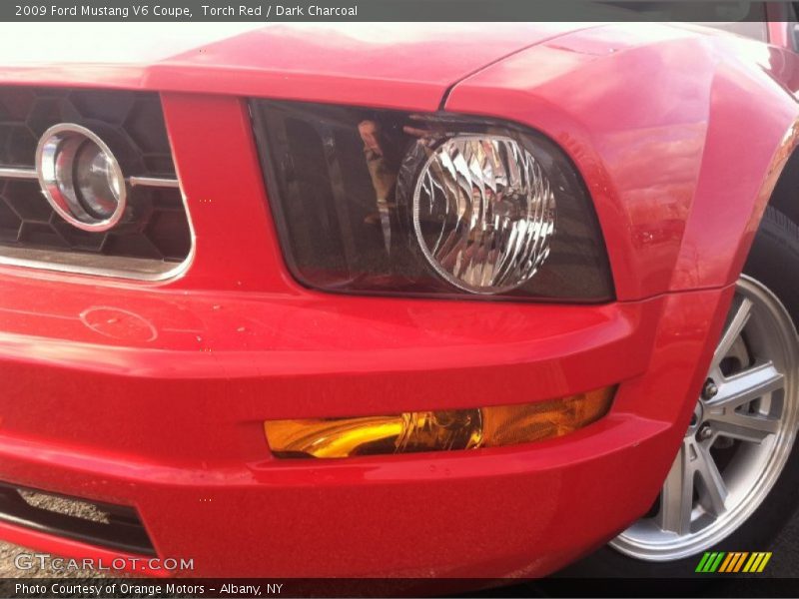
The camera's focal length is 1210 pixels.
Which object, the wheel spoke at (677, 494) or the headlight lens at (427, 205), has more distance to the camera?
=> The wheel spoke, I'd say.
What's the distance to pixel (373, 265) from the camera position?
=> The depth is 1.30 metres.
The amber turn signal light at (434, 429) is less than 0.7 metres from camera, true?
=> no
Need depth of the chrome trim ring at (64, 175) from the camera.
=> Roughly 1.37 metres from the viewpoint.
